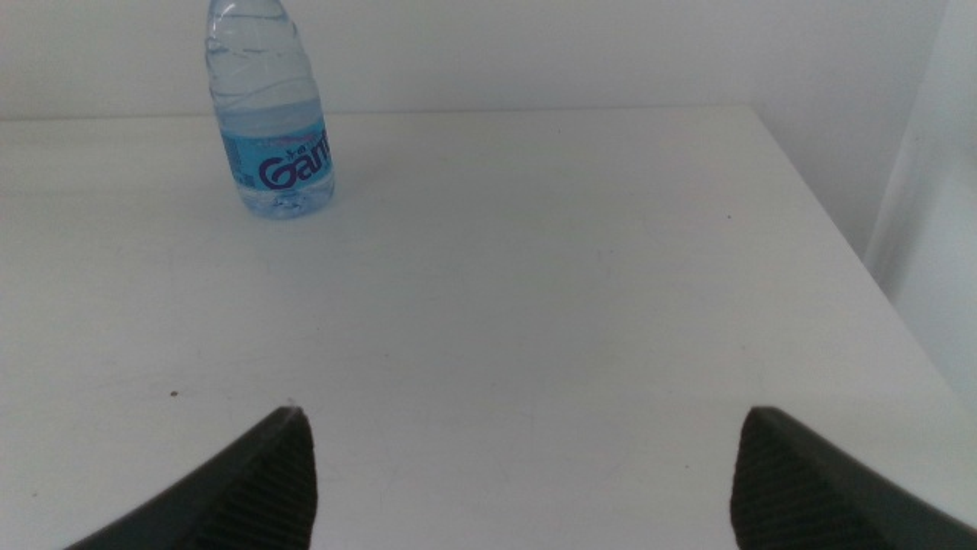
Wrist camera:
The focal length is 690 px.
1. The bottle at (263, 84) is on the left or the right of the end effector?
Left.
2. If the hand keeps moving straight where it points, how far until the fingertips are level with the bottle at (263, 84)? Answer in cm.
About 33.8 centimetres.
